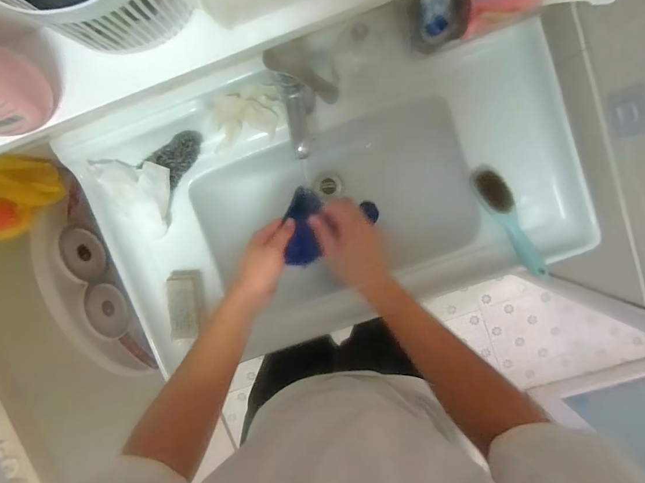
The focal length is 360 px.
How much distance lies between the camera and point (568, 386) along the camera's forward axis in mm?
1424

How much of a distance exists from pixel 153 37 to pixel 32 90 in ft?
0.33

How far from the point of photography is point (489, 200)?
60.1 cm

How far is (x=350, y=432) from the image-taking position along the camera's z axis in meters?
0.36

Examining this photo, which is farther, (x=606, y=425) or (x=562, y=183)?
(x=606, y=425)

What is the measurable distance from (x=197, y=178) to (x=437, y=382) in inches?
19.95

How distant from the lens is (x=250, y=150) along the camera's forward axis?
63.1cm

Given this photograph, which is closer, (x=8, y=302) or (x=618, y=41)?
(x=618, y=41)

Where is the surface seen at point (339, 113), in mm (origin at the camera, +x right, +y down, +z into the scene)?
(28, -225, 627)

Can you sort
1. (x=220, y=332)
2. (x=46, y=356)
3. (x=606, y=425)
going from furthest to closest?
1. (x=606, y=425)
2. (x=46, y=356)
3. (x=220, y=332)

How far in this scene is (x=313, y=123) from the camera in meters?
0.63

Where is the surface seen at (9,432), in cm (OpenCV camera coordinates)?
(-58.3, 35.6, 65.8)

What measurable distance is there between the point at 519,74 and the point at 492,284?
991 mm

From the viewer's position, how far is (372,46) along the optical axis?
0.56m

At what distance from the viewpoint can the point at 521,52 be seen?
1.891 feet

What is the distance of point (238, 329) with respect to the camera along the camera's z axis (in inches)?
18.05

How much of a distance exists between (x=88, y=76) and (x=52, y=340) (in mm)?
748

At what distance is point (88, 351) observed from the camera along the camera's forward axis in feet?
2.13

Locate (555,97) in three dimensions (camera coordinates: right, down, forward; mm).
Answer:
(371, -230, 576)

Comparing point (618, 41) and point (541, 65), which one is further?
point (541, 65)

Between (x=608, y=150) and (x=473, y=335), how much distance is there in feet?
3.40

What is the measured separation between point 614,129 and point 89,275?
92.3 centimetres

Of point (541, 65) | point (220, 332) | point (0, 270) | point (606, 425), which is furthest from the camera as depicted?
point (606, 425)
